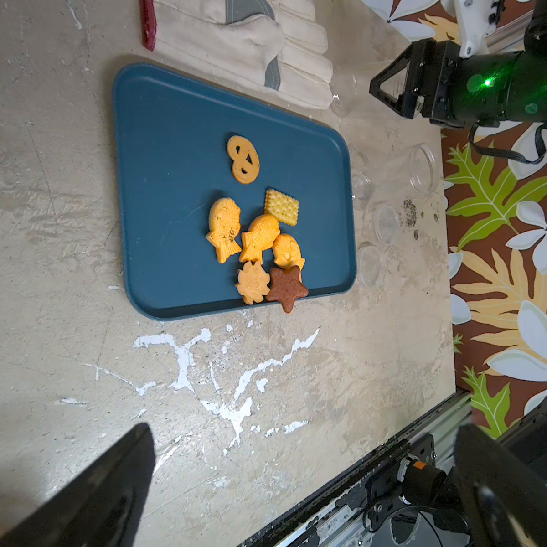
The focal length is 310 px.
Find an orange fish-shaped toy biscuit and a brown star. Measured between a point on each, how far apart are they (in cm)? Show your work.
Orange fish-shaped toy biscuit: pixel (258, 240), depth ≈ 34.2 cm
Brown star: pixel (288, 289), depth ≈ 35.5 cm
Gap in the image plane ≈ 6.2 cm
Depth gap = 35.5 − 34.2 = 1.3 cm
Total distance = √(gap in the image plane² + depth gap²) = √(6.2² + 1.3²) = 6.3 cm
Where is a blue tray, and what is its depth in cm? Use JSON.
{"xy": [178, 118], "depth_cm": 30.4}
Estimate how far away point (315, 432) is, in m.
0.41
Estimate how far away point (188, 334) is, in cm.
30.5
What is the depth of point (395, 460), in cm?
51.7
